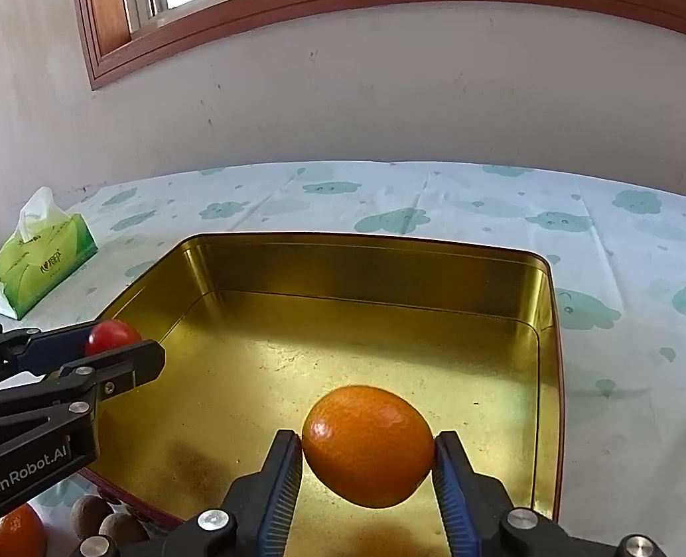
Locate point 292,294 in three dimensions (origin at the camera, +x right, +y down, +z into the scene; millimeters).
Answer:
(-34, 10, 280)

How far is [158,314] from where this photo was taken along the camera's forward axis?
0.843 feet

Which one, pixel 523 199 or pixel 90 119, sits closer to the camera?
pixel 523 199

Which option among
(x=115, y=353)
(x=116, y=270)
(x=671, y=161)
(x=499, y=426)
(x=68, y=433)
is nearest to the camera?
(x=68, y=433)

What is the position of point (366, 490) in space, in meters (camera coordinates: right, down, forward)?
(0.006, 0.055, 0.096)

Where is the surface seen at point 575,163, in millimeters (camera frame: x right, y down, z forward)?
(333, -180, 512)

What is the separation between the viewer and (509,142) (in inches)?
21.28

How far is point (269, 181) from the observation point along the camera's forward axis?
0.51m

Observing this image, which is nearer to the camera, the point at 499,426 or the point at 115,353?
the point at 115,353

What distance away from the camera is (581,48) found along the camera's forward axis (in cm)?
42.3

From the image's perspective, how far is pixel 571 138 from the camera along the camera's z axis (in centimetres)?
49.7

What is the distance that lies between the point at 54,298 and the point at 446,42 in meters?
0.59

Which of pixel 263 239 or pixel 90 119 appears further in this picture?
pixel 90 119

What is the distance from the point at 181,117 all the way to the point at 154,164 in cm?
14.6

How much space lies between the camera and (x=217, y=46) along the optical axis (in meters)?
0.62

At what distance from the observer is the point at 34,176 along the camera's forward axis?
3.354ft

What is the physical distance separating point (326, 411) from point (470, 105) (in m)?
0.55

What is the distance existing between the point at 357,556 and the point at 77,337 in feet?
0.53

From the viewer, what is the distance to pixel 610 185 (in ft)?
1.28

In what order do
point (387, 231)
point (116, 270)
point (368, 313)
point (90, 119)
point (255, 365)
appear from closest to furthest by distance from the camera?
1. point (255, 365)
2. point (368, 313)
3. point (387, 231)
4. point (116, 270)
5. point (90, 119)

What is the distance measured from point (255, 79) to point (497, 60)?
390mm

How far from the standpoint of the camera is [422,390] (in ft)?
0.65

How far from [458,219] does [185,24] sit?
24.61 inches
